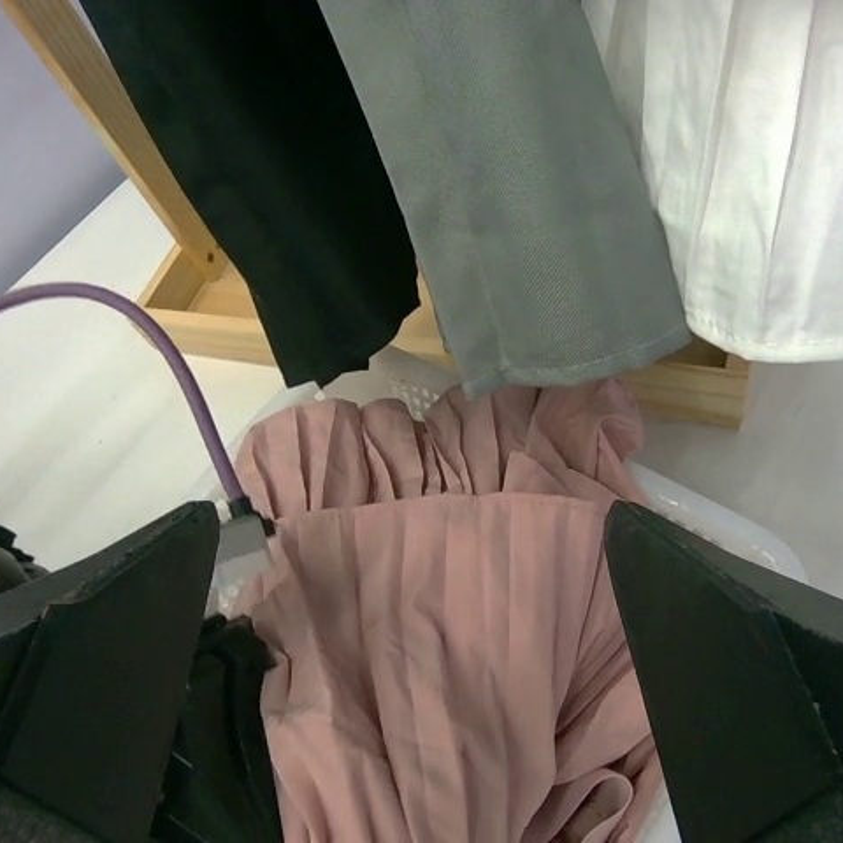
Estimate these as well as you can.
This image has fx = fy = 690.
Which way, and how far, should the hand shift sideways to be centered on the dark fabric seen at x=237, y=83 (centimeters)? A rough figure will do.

left by 7

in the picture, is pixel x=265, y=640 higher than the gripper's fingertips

no

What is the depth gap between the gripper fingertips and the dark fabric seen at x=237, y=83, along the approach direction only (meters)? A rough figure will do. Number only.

0.19

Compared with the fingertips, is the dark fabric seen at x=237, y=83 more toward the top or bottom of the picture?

top

